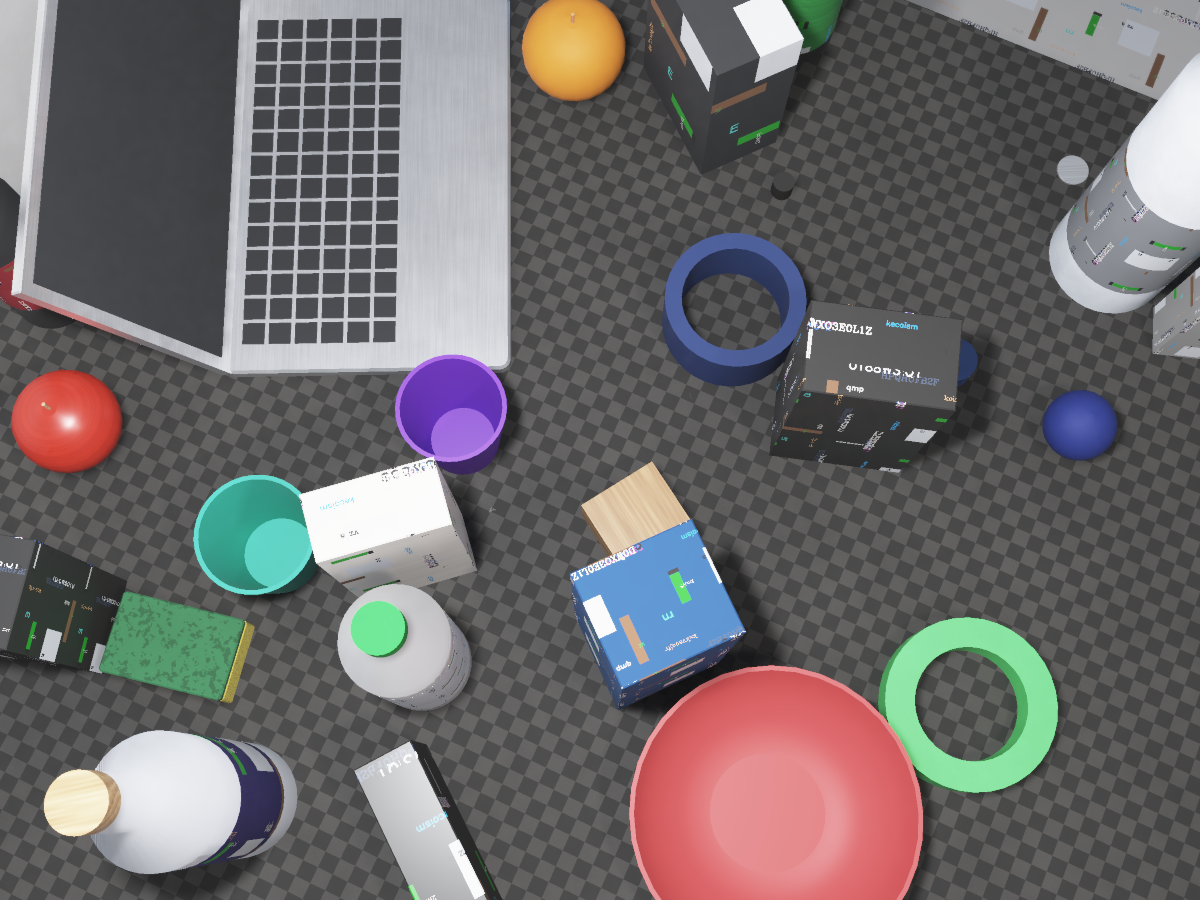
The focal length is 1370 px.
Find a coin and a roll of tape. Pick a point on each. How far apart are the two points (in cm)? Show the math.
Coin: pixel (1072, 170), depth ≈ 103.8 cm
Roll of tape: pixel (1023, 682), depth ≈ 92.3 cm
Offset in the image plane ≈ 37.6 cm
Depth offset = 103.8 − 92.3 = 11.5 cm
Distance = √(offset in the image plane² + depth offset²) = √(37.6² + 11.5²) = 39.3 cm
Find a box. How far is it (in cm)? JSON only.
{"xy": [655, 613], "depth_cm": 76.3}
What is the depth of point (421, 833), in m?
0.84
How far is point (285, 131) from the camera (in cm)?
103.5
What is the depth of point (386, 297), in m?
1.00
